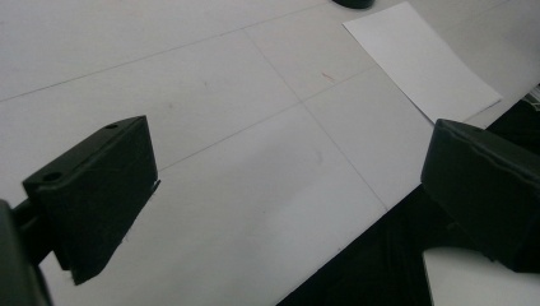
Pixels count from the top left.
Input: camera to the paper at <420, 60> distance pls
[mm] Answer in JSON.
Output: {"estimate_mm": 286}
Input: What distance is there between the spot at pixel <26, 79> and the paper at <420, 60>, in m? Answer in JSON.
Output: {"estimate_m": 0.341}
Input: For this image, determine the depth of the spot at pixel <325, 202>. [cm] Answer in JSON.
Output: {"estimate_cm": 19.4}
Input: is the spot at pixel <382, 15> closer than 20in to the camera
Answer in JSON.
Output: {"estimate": true}
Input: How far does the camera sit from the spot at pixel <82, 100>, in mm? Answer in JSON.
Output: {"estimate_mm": 189}
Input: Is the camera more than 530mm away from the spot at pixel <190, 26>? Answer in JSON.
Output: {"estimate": false}
